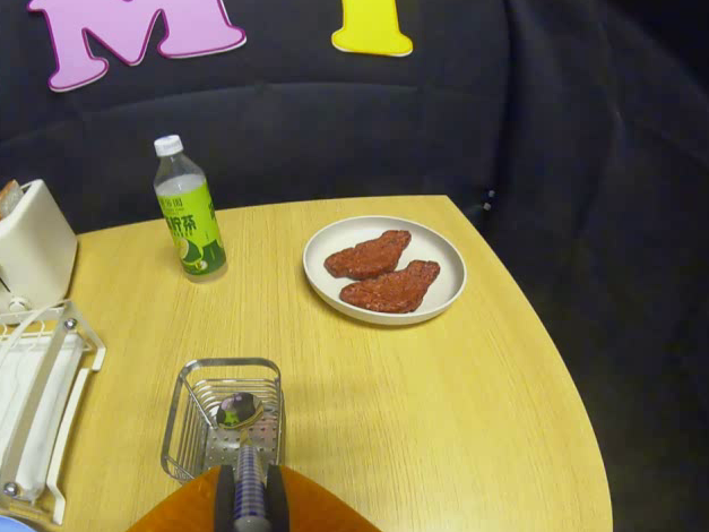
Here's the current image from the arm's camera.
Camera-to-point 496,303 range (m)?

0.441m

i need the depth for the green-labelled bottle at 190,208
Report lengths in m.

0.385m

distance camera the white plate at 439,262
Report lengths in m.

0.479m

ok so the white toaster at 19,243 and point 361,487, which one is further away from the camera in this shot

the white toaster at 19,243

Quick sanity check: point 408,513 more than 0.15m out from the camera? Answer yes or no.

yes

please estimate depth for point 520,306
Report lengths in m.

0.440m

